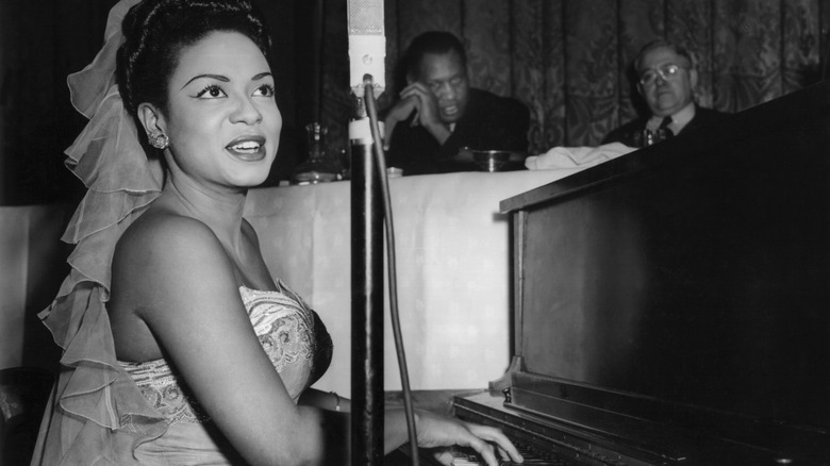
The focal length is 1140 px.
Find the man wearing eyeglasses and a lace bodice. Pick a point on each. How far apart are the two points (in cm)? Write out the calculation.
Man wearing eyeglasses: pixel (664, 97), depth: about 385.1 cm
Lace bodice: pixel (277, 339), depth: about 213.9 cm
Difference across the image: about 128.6 cm
Depth difference = 385.1 - 213.9 = 171.2 cm
Straight-line distance = sqrt(difference across the image^2 + depth difference^2) = sqrt(128.6^2 + 171.2^2) = 214.1 cm
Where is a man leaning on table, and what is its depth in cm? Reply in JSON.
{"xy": [447, 112], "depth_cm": 397.3}
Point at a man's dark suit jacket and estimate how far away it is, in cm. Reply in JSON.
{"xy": [467, 132], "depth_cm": 392.6}
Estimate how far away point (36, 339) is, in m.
2.747
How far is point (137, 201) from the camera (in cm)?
219.6
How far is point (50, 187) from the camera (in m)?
3.173
